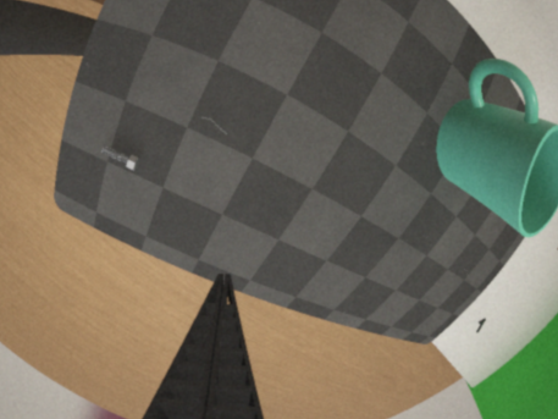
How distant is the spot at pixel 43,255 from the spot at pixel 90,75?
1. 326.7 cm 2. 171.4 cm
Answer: 2
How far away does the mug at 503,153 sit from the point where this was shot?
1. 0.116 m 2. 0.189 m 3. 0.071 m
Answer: 1
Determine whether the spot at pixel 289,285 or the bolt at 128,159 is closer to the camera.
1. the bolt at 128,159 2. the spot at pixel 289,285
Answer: 1
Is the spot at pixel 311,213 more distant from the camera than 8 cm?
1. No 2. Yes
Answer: 2
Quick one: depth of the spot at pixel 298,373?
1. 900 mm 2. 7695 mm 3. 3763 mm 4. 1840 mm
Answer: 4
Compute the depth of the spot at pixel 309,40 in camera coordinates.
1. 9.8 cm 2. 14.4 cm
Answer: 2
